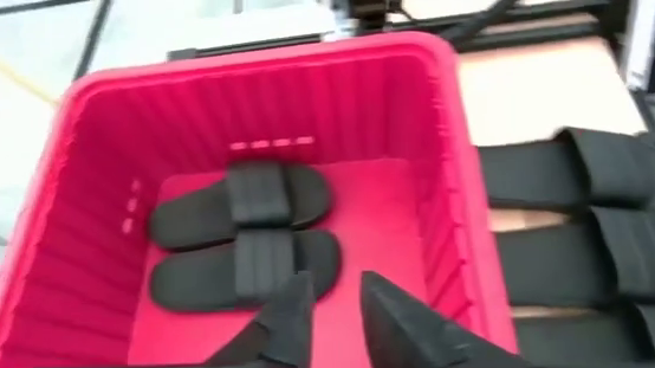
1. Can u tell how long the black slide near 272,194 is
Give it in cm.
26.4
